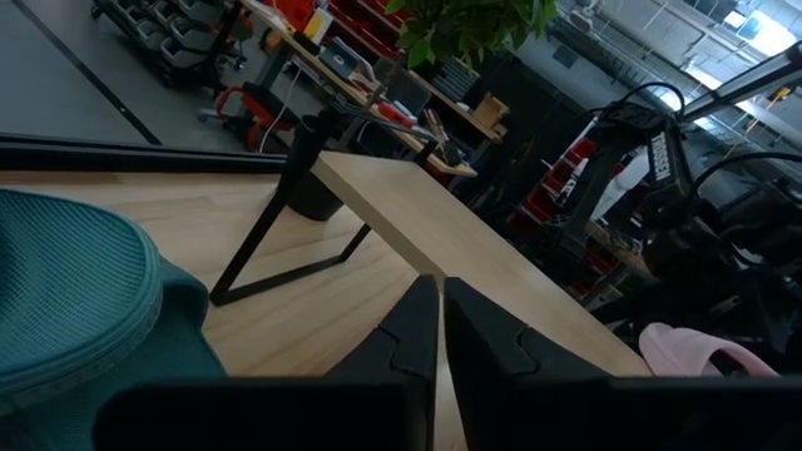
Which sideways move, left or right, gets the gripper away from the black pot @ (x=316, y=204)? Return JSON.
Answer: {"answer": "right"}
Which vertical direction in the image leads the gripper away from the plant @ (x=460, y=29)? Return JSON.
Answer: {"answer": "down"}
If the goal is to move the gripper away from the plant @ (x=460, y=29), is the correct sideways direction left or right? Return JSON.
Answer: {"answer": "left"}
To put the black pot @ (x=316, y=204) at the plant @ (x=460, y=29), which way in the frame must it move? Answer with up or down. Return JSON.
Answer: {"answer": "up"}
